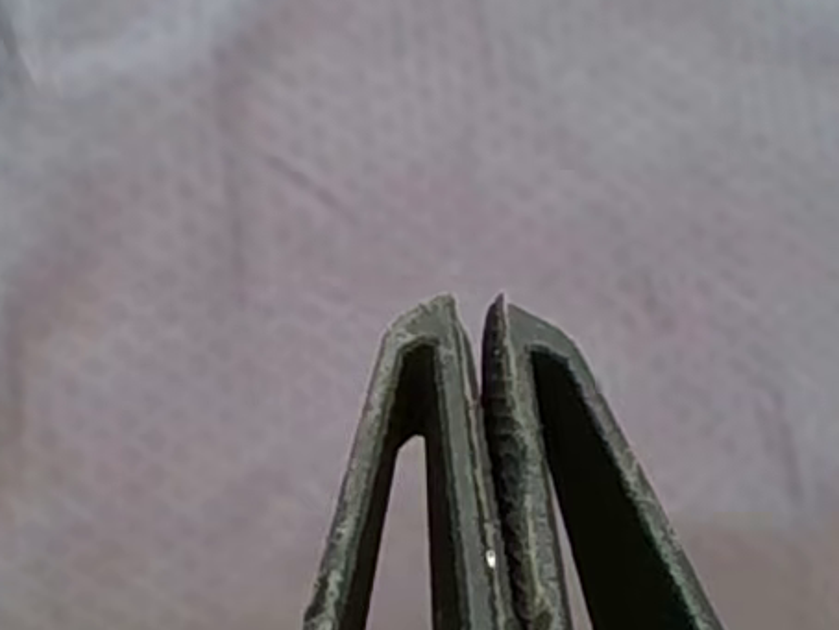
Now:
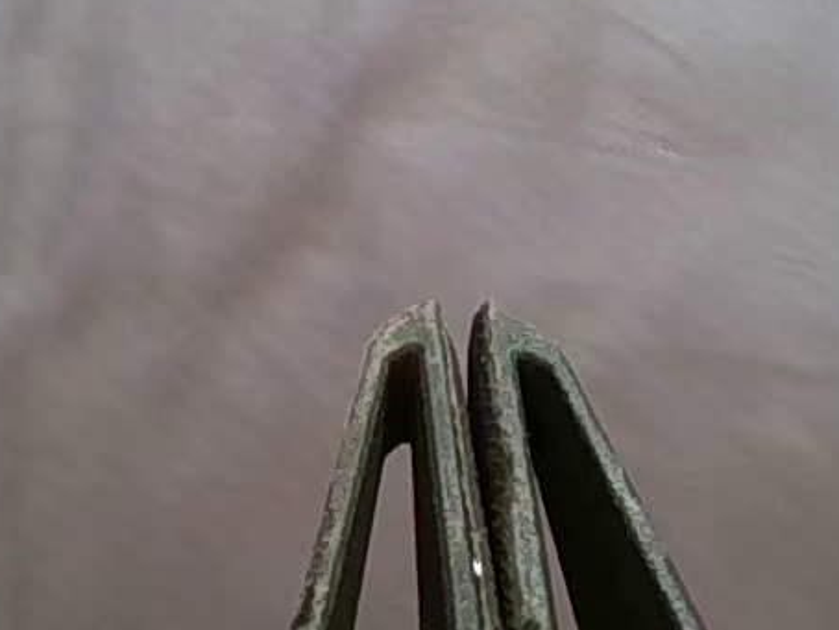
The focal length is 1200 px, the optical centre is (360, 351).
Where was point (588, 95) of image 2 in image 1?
[253, 260]
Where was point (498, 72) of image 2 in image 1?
[159, 254]
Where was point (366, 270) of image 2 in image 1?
[74, 504]
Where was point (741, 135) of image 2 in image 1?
[406, 272]
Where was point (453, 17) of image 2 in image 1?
[100, 198]
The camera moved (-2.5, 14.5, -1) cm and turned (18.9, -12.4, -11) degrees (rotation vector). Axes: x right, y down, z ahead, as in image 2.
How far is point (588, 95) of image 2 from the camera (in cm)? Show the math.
Match in image 1: (253, 260)
Lens distortion: small
Corrected for the turn = (253, 260) rotated by (-18.9, 12.4, 11) degrees = (496, 668)
Disparity in y = 668 - 95 = 573 px
Pixels from centre = 668 - 351 = 317 px
Depth = (focal length * move down - pixels from centre * move ahead) / disparity = (1200 * 14.5 - 317 * (-1)) / 573 = (17400 - (-317)) / 573 = 17717 / 573 = 30.9 cm
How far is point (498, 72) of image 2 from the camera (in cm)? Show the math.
Match in image 1: (159, 254)
Lens distortion: small
Corrected for the turn = (159, 254) rotated by (-18.9, 12.4, 11) degrees = (403, 642)
Disparity in y = 642 - 72 = 570 px
Pixels from centre = 642 - 351 = 291 px
Depth = (focal length * move down - pixels from centre * move ahead) / disparity = (1200 * 14.5 - 291 * (-1)) / 570 = (17400 - (-291)) / 570 = 17691 / 570 = 31.0 cm
